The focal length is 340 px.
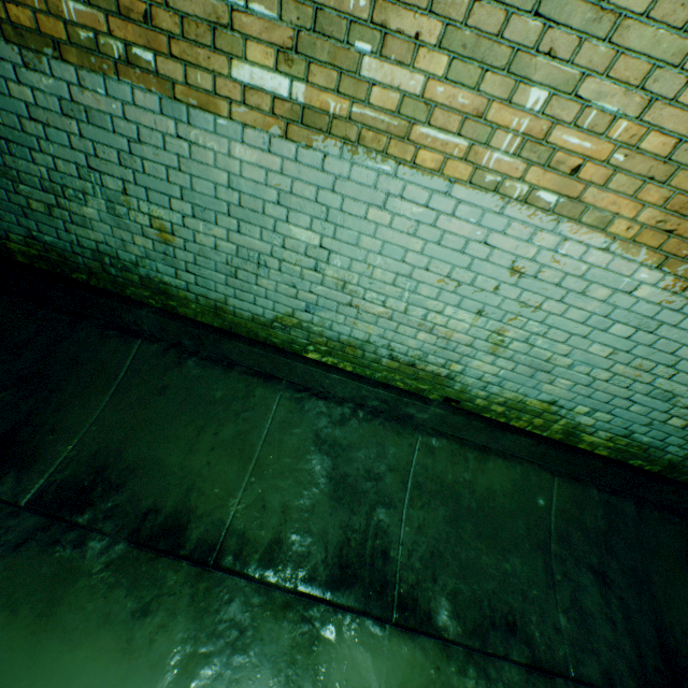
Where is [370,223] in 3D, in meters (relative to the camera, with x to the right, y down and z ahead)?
(0.16, -0.73, 2.08)

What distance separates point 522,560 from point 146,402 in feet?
10.6

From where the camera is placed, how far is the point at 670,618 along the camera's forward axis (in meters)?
2.69

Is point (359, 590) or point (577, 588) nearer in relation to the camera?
point (359, 590)

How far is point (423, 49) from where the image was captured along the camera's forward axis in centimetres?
151

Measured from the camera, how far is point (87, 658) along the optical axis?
74.2 inches

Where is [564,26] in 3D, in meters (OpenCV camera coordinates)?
(0.87, -1.26, 1.36)

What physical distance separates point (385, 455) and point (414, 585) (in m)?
0.91

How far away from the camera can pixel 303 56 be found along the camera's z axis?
161cm

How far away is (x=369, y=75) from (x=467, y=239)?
976 millimetres

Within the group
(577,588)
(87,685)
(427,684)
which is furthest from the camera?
(577,588)

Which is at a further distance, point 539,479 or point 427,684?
point 539,479

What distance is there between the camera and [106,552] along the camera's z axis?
7.32 feet

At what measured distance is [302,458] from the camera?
9.09 ft

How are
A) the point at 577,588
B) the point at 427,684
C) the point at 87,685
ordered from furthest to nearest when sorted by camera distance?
the point at 577,588 → the point at 427,684 → the point at 87,685

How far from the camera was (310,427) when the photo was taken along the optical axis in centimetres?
287

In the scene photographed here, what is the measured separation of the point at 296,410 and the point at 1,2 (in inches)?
113

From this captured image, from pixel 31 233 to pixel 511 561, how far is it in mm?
4503

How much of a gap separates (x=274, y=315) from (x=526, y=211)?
1.82 metres

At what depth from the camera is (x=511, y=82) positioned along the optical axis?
1518mm

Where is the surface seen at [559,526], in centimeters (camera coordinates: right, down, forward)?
(181, 153, 288)

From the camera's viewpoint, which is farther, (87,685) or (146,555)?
(146,555)

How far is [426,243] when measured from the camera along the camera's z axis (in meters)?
2.10
